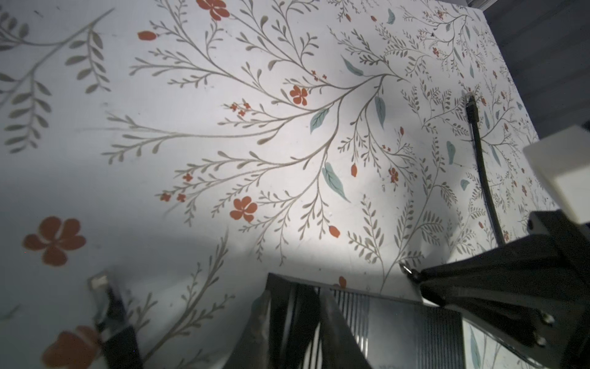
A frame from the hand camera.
Can you tell me whether the point at <265, 340> or the point at <164, 294> is closer to the camera? Answer: point at <265, 340>
Next, the distance between the switch located at <392, 316> and the point at <310, 296>. (in inches) Answer: 2.2
Calculate the distance from the point at <164, 294> to the point at <265, 340>. (in inches) Answer: 2.2
Which is nearest the camera out of the point at <272, 127> and the point at <128, 82>? Answer: point at <128, 82>
